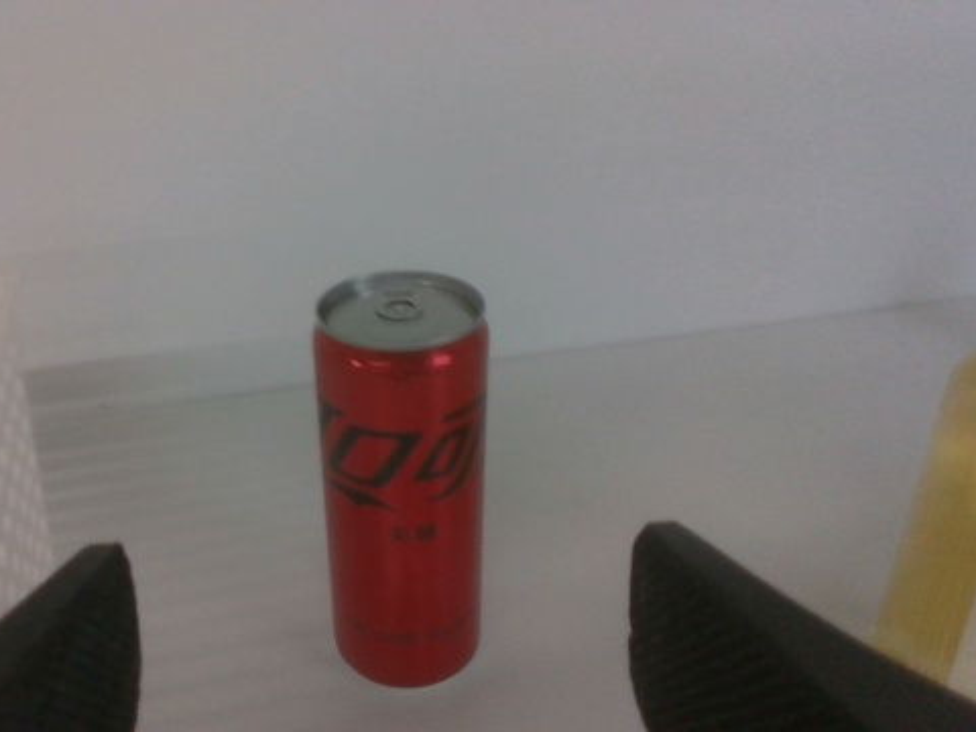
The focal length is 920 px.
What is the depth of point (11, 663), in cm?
8.6
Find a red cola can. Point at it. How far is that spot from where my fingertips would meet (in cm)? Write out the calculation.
Where the fingertips would meet: pixel (387, 605), depth ≈ 11.9 cm
Red cola can: pixel (401, 336), depth ≈ 27.9 cm
Ahead = object depth - fingertip depth = 27.9 - 11.9 = 16.0 cm
Right of the fingertips ≈ 1.0 cm
Down from the fingertips ≈ -4.0 cm
Straight-line distance = √(ahead² + right² + down²) = √(16.0² + 1.0² + (-4.0)²) = 16.5 cm
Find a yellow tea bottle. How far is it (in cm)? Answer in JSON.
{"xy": [942, 621], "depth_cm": 29.6}
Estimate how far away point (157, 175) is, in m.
0.461
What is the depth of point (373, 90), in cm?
46.1
